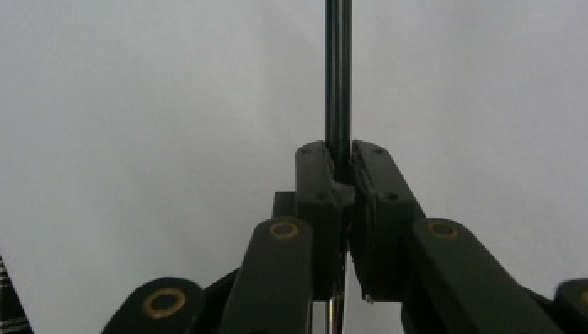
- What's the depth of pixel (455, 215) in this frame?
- Looks like 0.15 m.
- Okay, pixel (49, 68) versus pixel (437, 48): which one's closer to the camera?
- Pixel (437, 48), it seems.
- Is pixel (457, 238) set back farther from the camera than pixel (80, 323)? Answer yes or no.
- No
